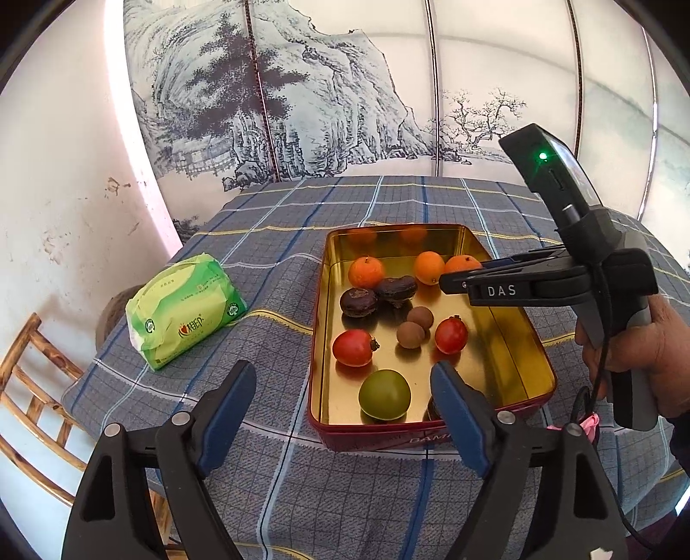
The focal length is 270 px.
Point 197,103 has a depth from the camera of 22.6 inches.
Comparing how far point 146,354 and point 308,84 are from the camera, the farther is point 308,84.
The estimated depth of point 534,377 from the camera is 6.4 inches.
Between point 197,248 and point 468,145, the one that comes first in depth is point 197,248.
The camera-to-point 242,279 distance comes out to 13.5 inches.
